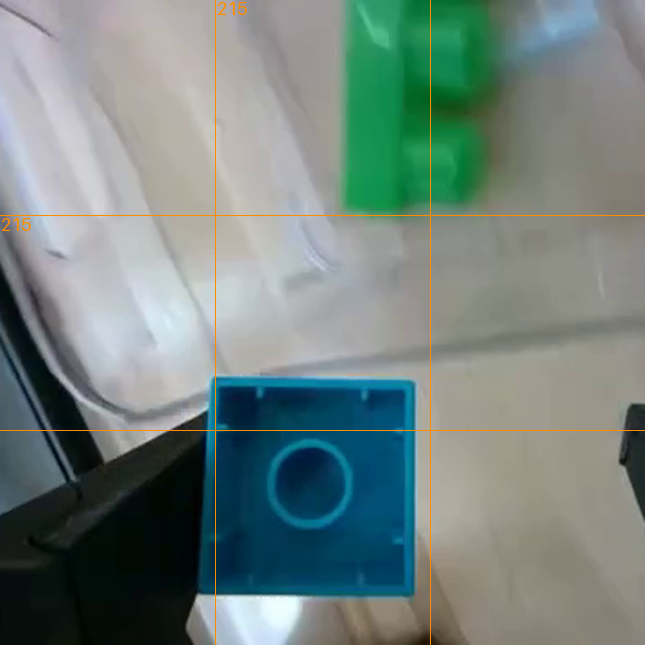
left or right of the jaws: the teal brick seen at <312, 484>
left
